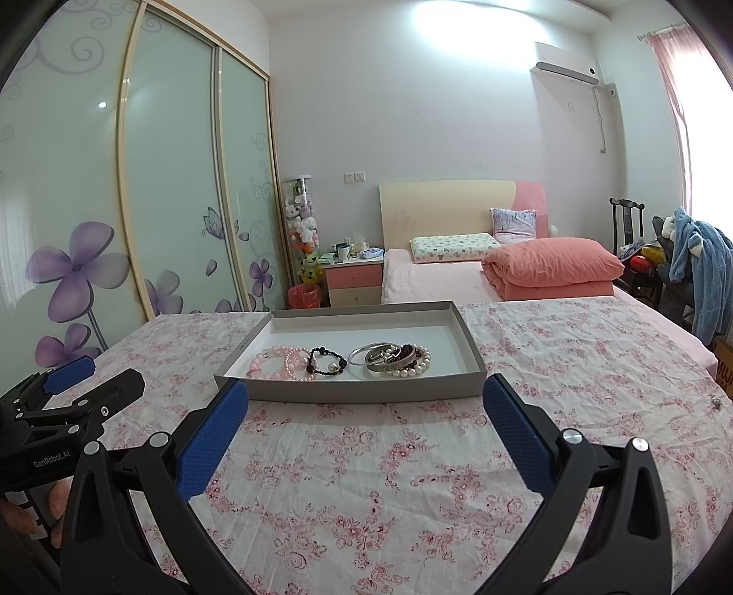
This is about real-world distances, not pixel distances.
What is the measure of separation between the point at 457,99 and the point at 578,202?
1494mm

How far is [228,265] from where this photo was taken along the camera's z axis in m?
1.613

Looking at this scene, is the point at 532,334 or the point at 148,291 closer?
the point at 532,334

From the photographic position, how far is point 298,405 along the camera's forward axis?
0.306 m

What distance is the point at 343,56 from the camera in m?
1.836

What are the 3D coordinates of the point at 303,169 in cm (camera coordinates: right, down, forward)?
(-54.8, -111.5, 224.3)

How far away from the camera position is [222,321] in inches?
22.31

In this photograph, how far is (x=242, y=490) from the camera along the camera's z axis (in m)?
0.190

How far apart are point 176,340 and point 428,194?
2117 millimetres

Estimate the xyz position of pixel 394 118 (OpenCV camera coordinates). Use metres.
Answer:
(0.236, -1.503, 2.027)

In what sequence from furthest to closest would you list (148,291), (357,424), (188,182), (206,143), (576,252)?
1. (206,143)
2. (188,182)
3. (576,252)
4. (148,291)
5. (357,424)

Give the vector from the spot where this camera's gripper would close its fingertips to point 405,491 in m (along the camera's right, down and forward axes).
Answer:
(0.031, 0.121, 0.059)

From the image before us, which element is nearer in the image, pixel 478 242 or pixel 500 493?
pixel 500 493

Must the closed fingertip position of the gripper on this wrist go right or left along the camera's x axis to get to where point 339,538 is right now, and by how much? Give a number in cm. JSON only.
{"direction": "left", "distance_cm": 2.1}

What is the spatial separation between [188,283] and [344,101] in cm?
192.5

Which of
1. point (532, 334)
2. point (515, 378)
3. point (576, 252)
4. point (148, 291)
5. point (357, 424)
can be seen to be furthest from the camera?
point (576, 252)

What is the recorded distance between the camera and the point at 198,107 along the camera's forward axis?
1.154 metres

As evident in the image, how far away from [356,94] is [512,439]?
261.6cm

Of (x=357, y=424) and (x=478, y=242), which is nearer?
(x=357, y=424)

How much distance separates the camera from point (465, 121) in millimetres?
1965

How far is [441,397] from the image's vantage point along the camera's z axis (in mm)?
286

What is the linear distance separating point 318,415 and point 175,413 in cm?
19.8

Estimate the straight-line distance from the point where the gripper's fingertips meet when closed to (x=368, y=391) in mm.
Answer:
172

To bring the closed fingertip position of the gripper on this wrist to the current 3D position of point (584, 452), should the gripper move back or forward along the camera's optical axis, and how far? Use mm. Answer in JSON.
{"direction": "back", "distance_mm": 83}

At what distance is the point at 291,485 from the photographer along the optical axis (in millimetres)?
200

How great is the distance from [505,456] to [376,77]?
2658mm

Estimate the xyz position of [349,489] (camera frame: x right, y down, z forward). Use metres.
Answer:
(-0.014, 0.160, 0.196)
